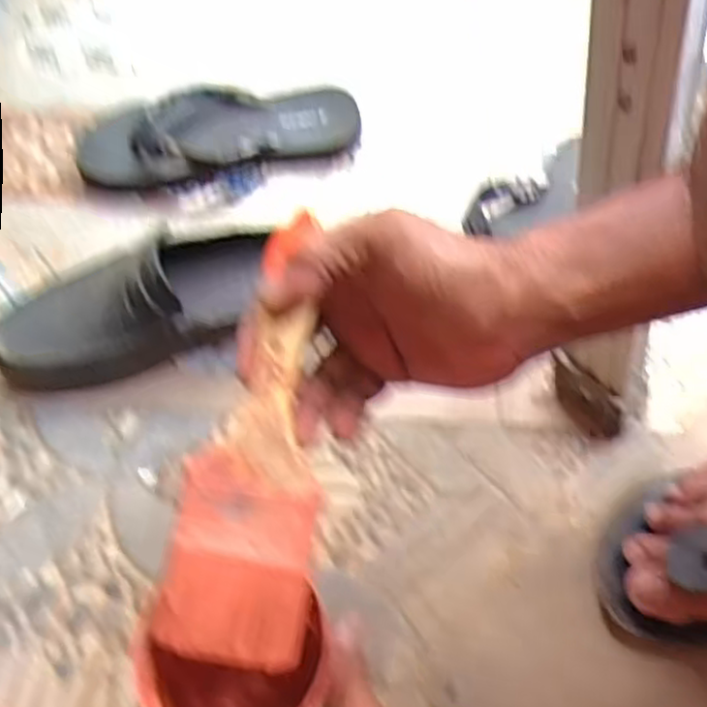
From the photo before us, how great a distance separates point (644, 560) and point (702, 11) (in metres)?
0.32

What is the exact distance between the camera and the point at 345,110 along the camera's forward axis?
0.67 metres

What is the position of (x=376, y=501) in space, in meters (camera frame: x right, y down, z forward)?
(0.016, 0.103, 0.518)

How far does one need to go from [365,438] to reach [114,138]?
0.35 metres

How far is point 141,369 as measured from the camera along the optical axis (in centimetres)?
55.2

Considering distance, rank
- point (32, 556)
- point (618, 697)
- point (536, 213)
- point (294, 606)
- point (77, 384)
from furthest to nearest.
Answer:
point (536, 213)
point (77, 384)
point (32, 556)
point (618, 697)
point (294, 606)

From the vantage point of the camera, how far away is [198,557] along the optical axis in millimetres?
327

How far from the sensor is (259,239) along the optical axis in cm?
58.3

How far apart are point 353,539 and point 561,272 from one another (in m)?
0.25

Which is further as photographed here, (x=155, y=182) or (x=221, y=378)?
(x=155, y=182)

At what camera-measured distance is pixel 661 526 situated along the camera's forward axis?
48.2cm

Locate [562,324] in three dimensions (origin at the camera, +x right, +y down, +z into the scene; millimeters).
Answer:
(95, -13, 337)

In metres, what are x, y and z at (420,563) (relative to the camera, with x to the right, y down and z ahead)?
(0.045, 0.139, 0.491)

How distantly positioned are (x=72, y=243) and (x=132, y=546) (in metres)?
0.26

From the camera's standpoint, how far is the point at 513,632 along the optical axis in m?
0.47

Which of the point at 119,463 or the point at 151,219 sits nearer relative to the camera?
the point at 119,463

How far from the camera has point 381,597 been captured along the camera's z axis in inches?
18.87

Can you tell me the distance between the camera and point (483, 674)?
1.509ft

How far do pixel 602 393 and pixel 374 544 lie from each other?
0.629 ft

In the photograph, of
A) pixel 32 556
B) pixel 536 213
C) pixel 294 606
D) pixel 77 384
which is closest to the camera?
pixel 294 606

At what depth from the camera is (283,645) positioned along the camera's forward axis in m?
0.33

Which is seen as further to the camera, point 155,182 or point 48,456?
point 155,182

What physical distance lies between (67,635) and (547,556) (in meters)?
0.32
